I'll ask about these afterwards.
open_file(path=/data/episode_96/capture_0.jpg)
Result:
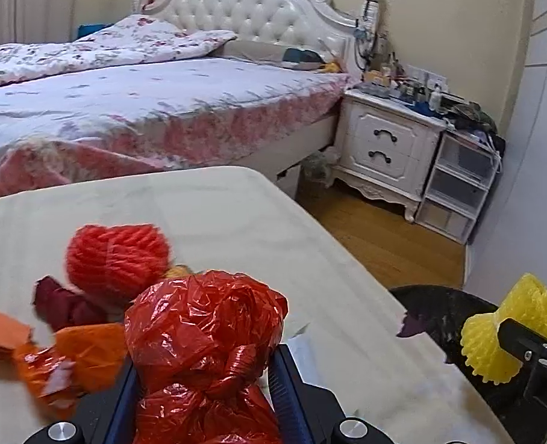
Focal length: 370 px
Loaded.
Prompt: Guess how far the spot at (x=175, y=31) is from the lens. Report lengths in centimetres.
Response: 223 cm

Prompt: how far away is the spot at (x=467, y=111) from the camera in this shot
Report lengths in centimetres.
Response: 162 cm

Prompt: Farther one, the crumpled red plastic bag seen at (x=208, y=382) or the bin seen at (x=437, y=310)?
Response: the bin

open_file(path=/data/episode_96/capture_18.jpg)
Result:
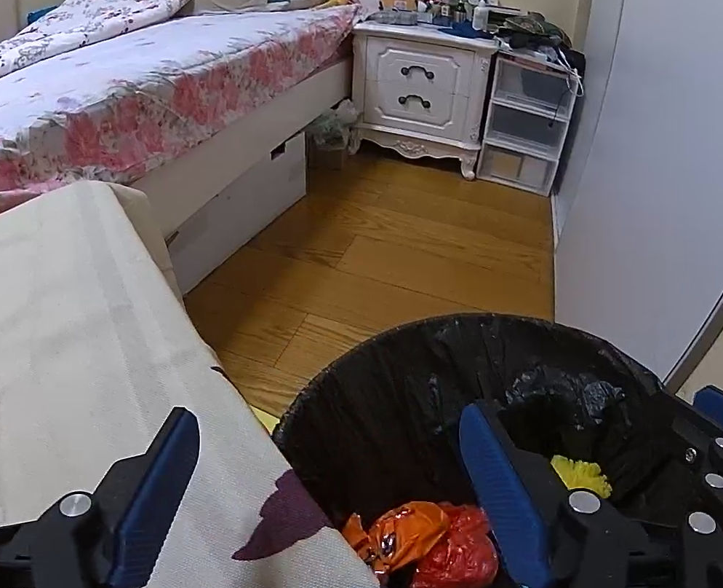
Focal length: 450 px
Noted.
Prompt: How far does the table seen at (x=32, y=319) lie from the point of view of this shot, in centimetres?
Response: 19 cm

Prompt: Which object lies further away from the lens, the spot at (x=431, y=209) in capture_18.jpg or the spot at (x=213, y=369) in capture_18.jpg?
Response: the spot at (x=431, y=209) in capture_18.jpg

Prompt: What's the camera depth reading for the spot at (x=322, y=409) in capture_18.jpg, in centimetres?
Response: 26 cm

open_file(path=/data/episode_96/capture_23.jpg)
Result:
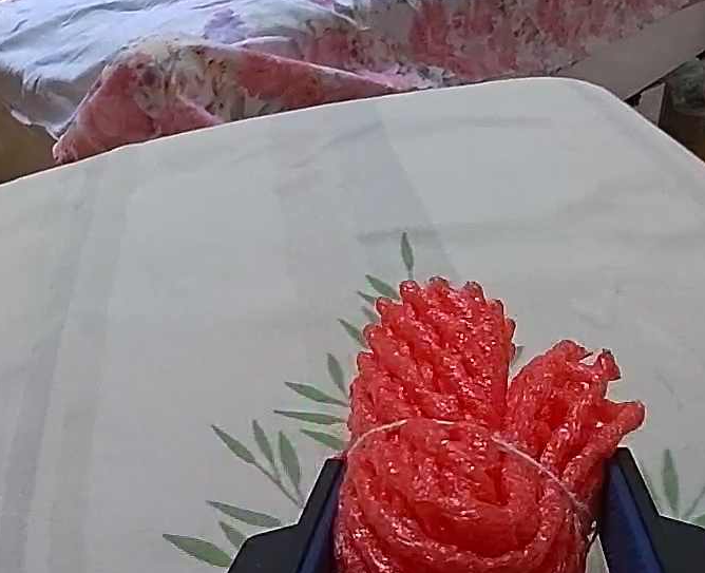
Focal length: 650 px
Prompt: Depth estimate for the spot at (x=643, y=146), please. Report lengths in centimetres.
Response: 31 cm

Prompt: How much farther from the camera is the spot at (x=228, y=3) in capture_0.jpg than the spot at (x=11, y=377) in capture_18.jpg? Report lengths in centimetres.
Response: 204 cm

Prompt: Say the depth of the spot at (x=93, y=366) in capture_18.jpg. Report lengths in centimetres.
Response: 17 cm

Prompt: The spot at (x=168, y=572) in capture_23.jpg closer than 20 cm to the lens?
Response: yes

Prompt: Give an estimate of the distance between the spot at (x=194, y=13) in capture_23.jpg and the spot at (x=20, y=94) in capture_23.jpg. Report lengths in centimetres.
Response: 27 cm

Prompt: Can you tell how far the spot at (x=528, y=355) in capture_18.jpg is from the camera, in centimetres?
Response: 31 cm

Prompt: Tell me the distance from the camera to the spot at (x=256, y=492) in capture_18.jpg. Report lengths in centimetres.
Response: 14 cm

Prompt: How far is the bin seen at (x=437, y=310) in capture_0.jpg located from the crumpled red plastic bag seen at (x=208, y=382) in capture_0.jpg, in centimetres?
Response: 43 cm

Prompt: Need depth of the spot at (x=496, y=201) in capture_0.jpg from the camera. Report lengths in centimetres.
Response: 151 cm

